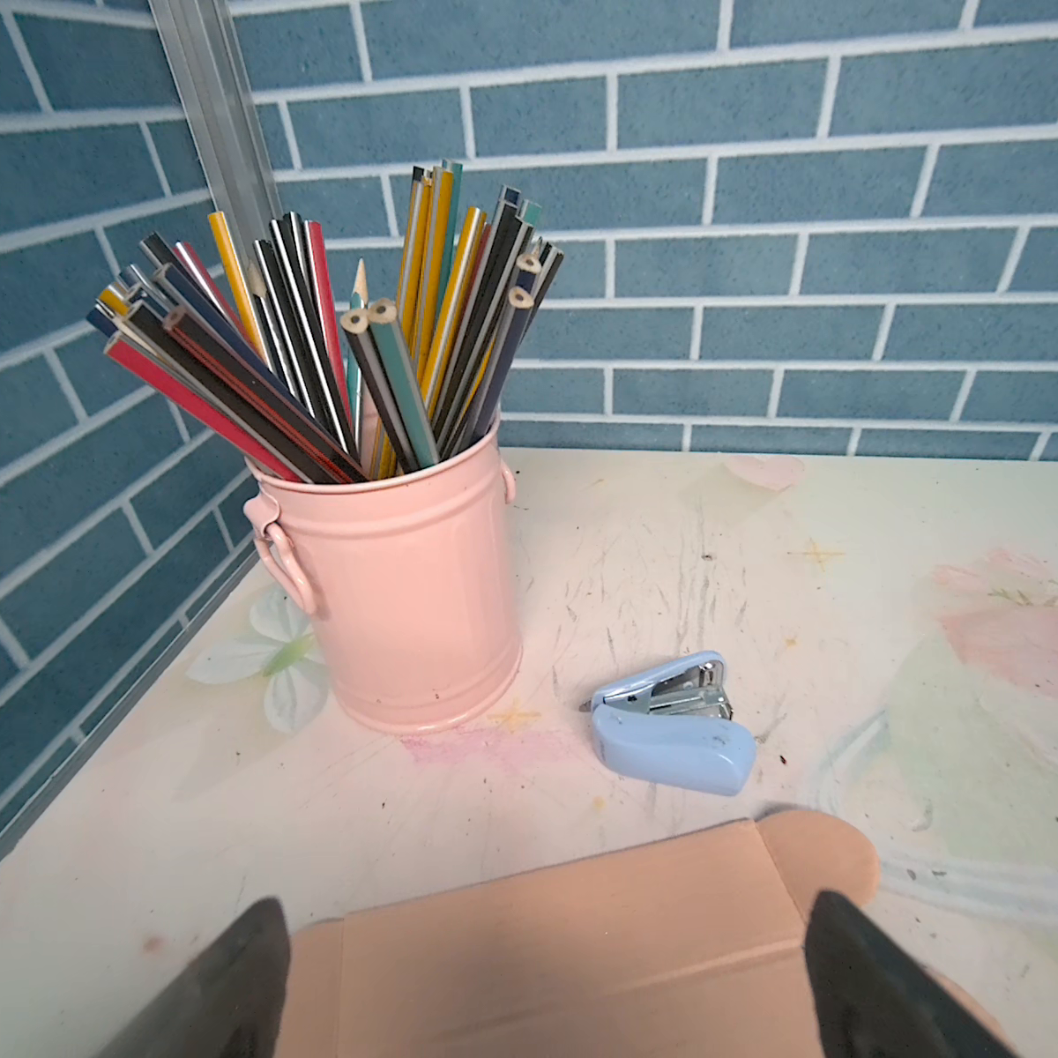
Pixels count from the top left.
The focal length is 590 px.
Query: Tell me if the small blue stapler @ column 672, row 724 is wider than 12 cm. Answer yes or no.
Result: no
